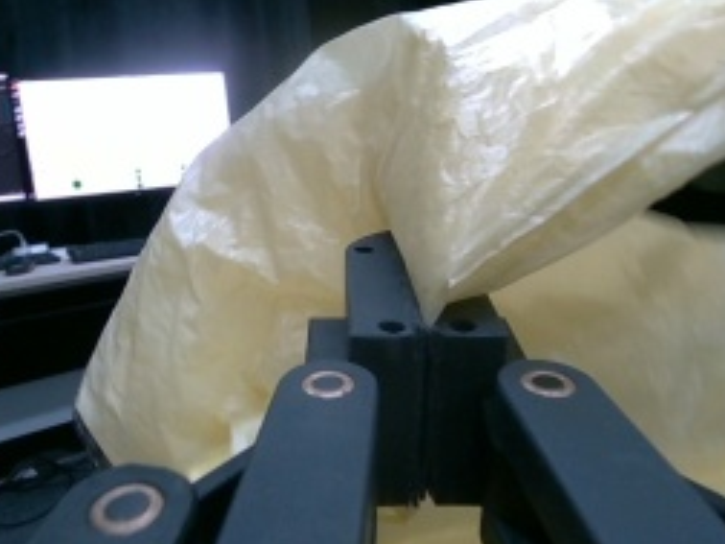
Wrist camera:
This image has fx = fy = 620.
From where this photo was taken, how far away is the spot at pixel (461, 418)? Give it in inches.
About 3.3 in.
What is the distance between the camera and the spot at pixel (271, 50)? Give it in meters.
It's 2.339 m away.
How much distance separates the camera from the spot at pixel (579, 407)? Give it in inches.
2.8 in from the camera.
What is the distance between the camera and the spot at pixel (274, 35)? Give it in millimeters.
Depth: 2350 mm.
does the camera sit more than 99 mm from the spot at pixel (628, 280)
yes
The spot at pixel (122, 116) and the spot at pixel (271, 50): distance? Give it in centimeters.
It's about 79.4 cm.
